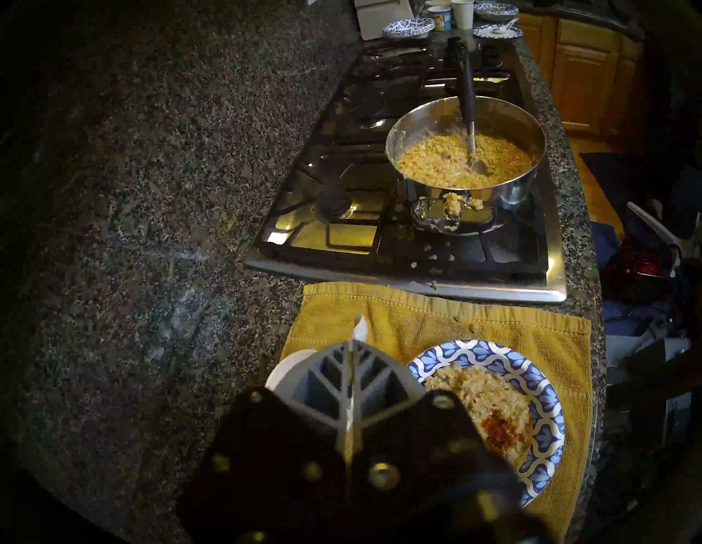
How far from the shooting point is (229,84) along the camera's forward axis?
0.456m

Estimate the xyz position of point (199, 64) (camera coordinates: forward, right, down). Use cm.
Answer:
(38.6, -26.0, -35.9)

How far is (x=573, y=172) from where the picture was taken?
404mm

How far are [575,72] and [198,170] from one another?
190.0 centimetres

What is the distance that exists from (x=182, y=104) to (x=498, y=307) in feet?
1.852

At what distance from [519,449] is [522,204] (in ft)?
1.018

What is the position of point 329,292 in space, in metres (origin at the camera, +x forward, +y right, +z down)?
(0.414, -0.032, 0.030)

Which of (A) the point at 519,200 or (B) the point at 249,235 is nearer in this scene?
(A) the point at 519,200

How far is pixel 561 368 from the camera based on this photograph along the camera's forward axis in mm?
275

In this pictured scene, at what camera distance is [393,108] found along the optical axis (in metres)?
0.605

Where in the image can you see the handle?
(360, 328)

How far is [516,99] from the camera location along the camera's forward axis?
0.522 metres

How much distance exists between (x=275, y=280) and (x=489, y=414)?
374 mm

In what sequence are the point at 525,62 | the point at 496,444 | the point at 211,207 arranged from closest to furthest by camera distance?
the point at 496,444 → the point at 211,207 → the point at 525,62

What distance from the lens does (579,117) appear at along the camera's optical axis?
1.328m

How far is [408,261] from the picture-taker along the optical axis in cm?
37.7

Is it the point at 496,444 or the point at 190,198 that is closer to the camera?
the point at 496,444

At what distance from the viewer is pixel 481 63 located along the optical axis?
24.44 inches
